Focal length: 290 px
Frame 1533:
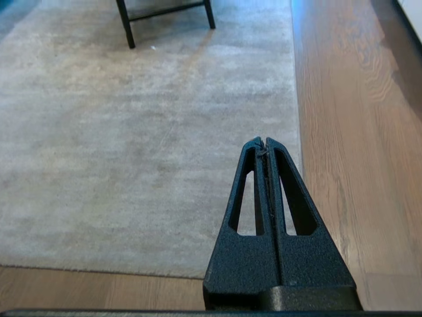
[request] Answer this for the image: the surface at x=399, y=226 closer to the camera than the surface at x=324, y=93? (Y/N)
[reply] Y
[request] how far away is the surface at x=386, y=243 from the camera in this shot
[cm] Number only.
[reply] 70.9
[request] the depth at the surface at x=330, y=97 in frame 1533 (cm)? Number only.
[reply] 105.8
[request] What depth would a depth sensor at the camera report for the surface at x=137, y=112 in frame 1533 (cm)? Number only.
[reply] 111.6
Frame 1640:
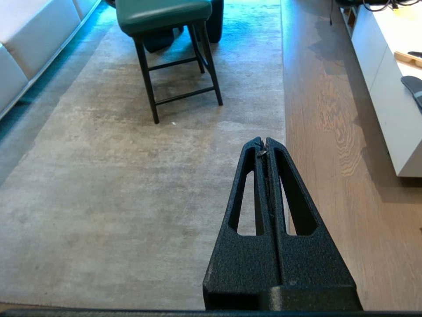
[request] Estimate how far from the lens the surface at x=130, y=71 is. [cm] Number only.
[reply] 210.6
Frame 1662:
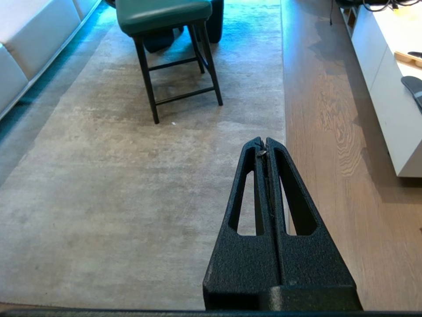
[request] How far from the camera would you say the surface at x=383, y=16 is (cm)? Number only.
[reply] 147.7
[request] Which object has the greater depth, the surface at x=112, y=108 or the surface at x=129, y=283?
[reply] surface at x=112, y=108
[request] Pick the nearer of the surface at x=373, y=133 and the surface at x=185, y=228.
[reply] surface at x=185, y=228
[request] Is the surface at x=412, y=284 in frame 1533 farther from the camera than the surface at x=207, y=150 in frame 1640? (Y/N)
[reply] N
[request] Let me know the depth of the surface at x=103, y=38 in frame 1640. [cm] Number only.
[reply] 245.6
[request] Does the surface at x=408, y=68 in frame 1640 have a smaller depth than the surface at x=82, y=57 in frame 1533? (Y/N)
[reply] Y
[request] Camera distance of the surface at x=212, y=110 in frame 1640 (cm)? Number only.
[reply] 174.7
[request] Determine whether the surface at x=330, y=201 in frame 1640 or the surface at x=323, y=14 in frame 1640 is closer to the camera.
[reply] surface at x=330, y=201 in frame 1640
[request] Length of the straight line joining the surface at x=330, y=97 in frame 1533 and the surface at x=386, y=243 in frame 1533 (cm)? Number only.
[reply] 57.8
